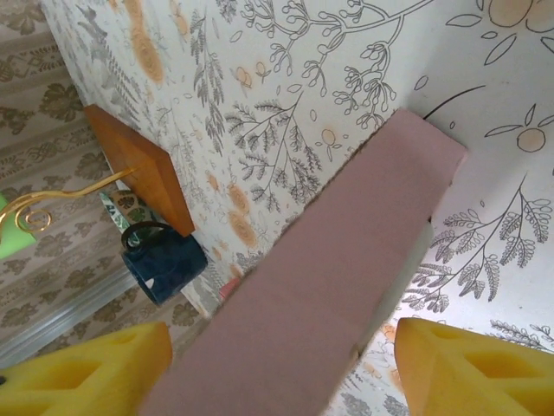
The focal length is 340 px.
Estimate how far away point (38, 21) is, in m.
0.45
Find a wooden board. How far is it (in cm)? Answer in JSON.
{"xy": [154, 182], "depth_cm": 40.1}
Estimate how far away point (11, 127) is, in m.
0.50
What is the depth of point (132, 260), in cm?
42.9
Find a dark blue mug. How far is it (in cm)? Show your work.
Pixel: (166, 260)
Edge pixels: (137, 222), (184, 285)
Span in the image = √((184 − 137)² + (285 − 222)²) = 79 px
True span ≈ 10.6 cm
Distance from the camera = focal length × true span / span in the image = 340 × 10.6 / 79 = 45.6 cm
